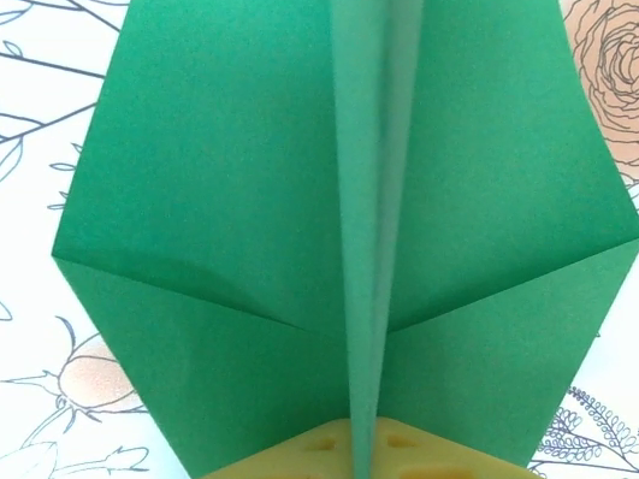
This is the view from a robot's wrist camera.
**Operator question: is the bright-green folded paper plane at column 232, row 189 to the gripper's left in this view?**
yes

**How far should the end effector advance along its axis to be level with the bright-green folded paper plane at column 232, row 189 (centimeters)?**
0.9 cm

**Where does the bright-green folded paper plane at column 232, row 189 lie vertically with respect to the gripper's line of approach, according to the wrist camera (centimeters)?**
up by 4.9 cm

